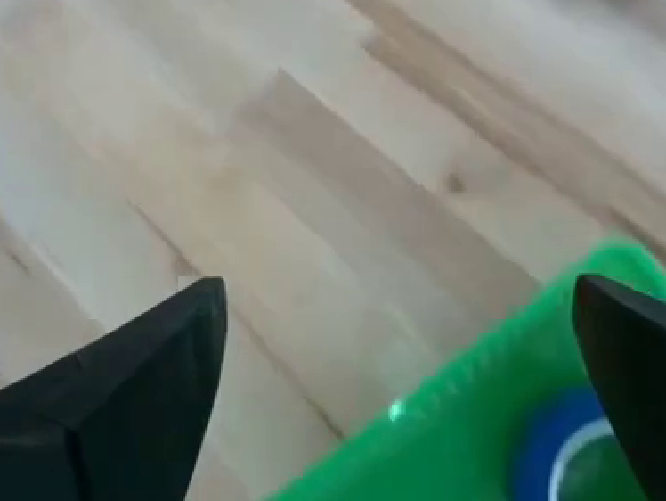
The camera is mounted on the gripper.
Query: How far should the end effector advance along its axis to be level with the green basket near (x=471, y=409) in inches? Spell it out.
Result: Three inches
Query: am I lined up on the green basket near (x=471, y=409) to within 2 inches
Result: No
